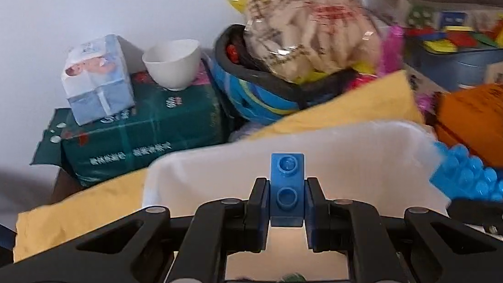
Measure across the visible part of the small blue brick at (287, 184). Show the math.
Real span ≈ 3.2 cm
Edges: (287, 153), (287, 226)
Span in pixels = 226 − 153 = 73 px
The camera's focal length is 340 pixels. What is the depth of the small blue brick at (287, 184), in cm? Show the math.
Distance from the camera = focal length × real span / span in pixels = 340 × 3.2 / 73 = 14.9 cm
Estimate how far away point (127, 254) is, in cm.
6.7
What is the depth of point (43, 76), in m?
0.56
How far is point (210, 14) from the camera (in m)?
0.62
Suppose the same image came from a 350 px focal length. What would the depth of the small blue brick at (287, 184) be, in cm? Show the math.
Distance from the camera = focal length × real span / span in pixels = 350 × 3.2 / 73 = 15.3 cm
